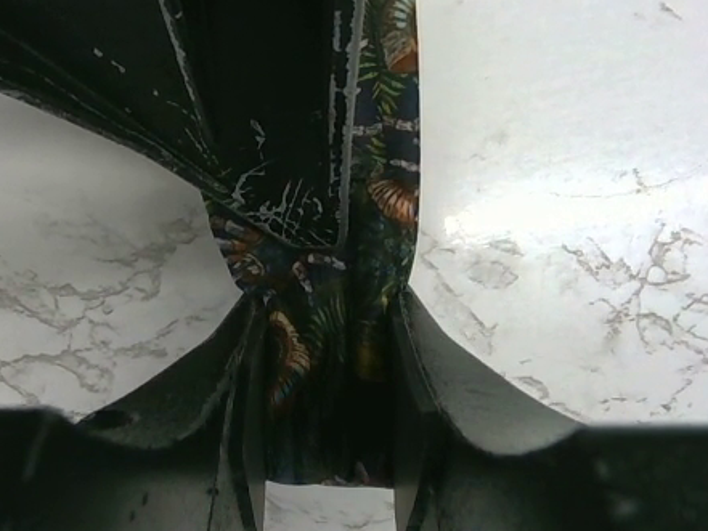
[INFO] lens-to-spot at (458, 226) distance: 15.1 centimeters
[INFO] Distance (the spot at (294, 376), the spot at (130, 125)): 5.7 centimeters
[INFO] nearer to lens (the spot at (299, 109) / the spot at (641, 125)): The spot at (299, 109)
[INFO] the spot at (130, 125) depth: 10.2 centimeters
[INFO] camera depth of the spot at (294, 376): 12.6 centimeters
